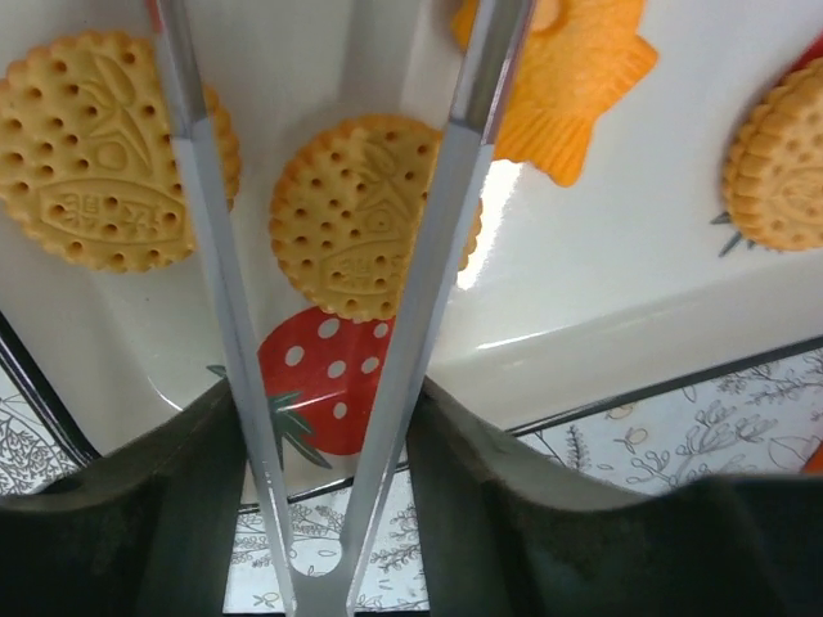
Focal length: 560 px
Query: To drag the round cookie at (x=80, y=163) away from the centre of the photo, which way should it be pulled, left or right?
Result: Left.
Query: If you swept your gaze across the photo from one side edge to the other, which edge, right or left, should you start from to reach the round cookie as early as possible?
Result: Left.
